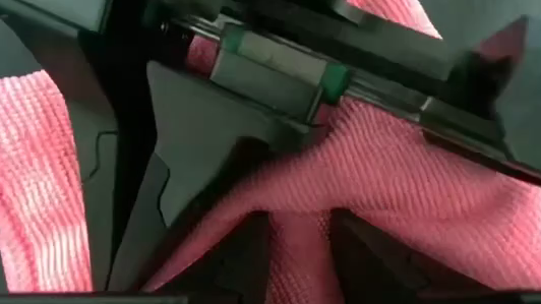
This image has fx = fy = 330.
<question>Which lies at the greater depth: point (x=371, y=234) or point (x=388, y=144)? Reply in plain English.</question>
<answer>It would be point (x=388, y=144).</answer>
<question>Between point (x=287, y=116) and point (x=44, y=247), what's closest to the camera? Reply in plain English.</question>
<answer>Closer: point (x=287, y=116)</answer>
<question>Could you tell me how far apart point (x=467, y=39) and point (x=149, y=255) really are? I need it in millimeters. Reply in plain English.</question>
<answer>Roughly 132 mm.</answer>
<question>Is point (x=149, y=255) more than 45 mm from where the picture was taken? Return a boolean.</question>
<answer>True</answer>
